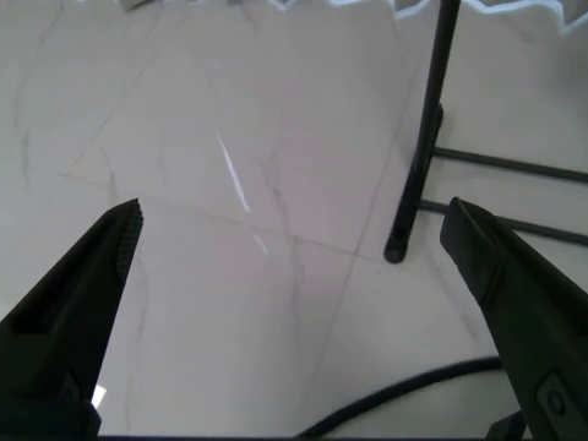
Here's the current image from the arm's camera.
Q1. Quick one: depth of point 565,168 in millimetres?
A1. 847

Q2. For this image, is point 444,290 less than 470 mm away from the camera?
A2. No

Q3. Straight-line distance, point 233,332 to point 565,168 in millimetres?
A3. 745

Q4. Quick one: depth of point 233,332 in millimetres?
A4. 759

Q5. Estimate how far from the lens point 380,42 is. [millimetres]
A5. 1087

Q6. At what distance from the camera does point 162,74 appear in millimetres?
A6. 1147

